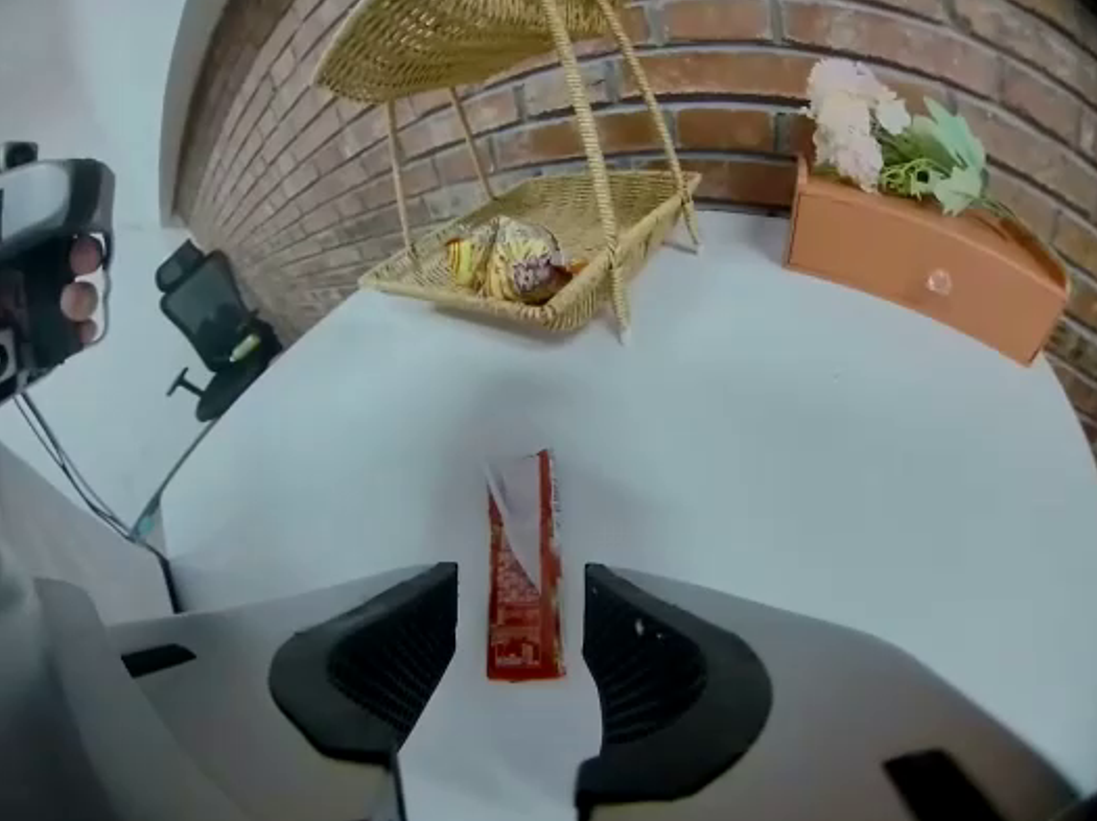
How far does the red sachet at (523, 604) lie from the point of view of this shot?
=> The camera is 10.1 centimeters from the red sachet at (523, 604).
Verify: width of the red sachet at (523, 604) > 1 centimeter? (Y/N)
=> Y
